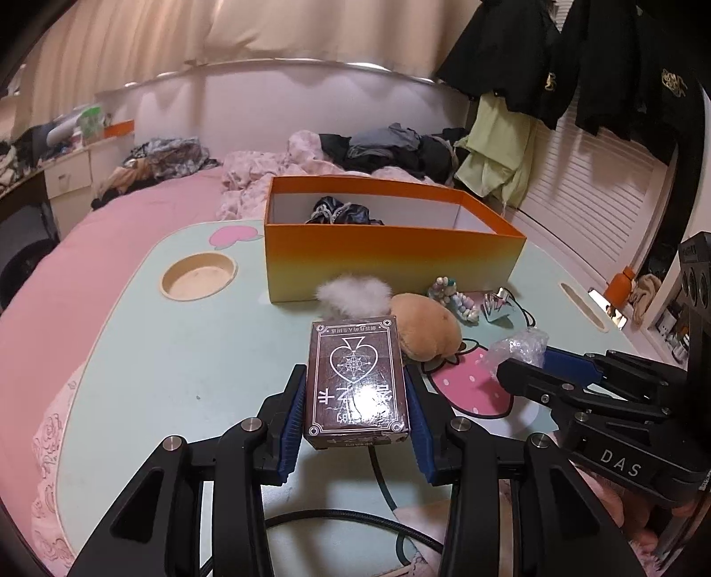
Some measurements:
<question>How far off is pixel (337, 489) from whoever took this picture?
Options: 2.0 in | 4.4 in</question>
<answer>4.4 in</answer>
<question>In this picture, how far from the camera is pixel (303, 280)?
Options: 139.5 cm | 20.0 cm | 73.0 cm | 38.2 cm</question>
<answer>20.0 cm</answer>
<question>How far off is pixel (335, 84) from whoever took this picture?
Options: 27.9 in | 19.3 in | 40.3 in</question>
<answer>40.3 in</answer>
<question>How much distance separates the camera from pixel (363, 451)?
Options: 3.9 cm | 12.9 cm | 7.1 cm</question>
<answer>12.9 cm</answer>
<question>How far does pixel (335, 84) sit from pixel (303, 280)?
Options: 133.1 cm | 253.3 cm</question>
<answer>133.1 cm</answer>
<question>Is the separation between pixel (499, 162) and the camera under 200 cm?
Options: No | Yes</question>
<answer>Yes</answer>
